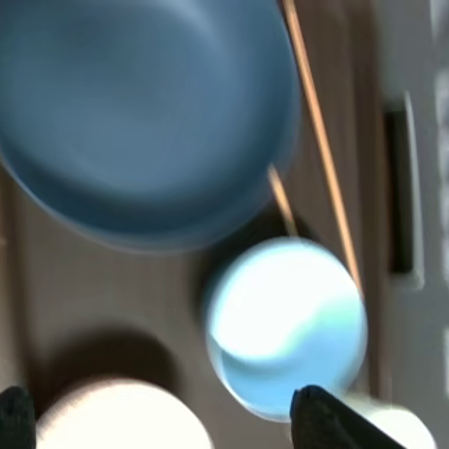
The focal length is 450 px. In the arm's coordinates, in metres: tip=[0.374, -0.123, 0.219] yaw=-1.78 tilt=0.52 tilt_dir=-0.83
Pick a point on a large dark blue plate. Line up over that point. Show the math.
Large dark blue plate: at (143, 104)
Where the gripper would land: (55, 286)
Offset right in the picture ≈ 0.061 m
Offset up in the picture ≈ 0.128 m
Picture right, in the arm's axes = (cos(yaw), sin(yaw)) = (cos(-1.78), sin(-1.78)) = (-0.208, -0.978)
Picture up, in the arm's axes = (-sin(yaw), cos(yaw)) = (0.978, -0.208)
Move = offset right × picture right + offset up × picture up = 0.061 × (-0.208, -0.978) + 0.128 × (0.978, -0.208) = (0.112, -0.086) m
Target = tip + move = (0.374, -0.123) + (0.112, -0.086) = (0.486, -0.209) m
Distance to move = √(0.112² + (-0.086)²) = 0.141 m
Already lined up (within 0.02 m)? 0.141 ≥ 0.02, so no
